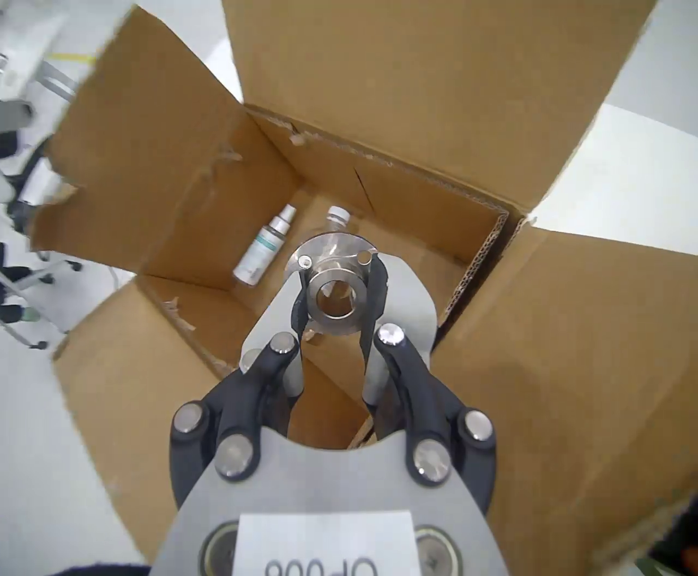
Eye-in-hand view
Q1. What is the depth value of the spray bottle at (x=265, y=244)? Tell me briefly.
A1. 392 millimeters.

Q2. Depth estimate for the round metal fitting at (x=333, y=297), please. Tell me briefly.
A2. 135 millimeters.

Q3. How far off is the surface at (x=329, y=276) from the surface at (x=454, y=184)? Tell me briefly.
A3. ~123 millimeters

